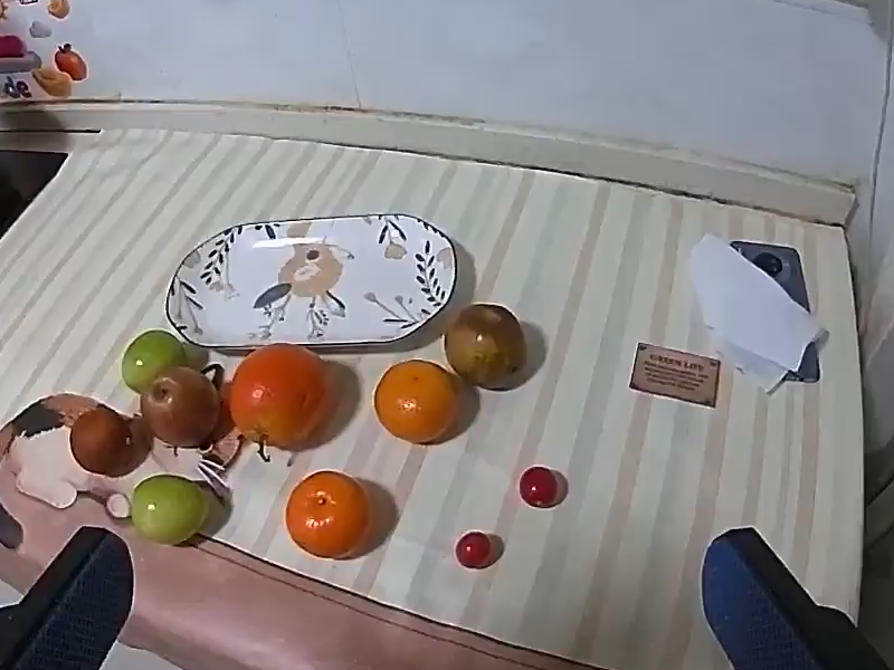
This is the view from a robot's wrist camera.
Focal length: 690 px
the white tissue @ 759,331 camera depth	0.526 m
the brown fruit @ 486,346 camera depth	0.523 m
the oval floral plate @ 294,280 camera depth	0.648 m
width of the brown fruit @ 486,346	0.062 m
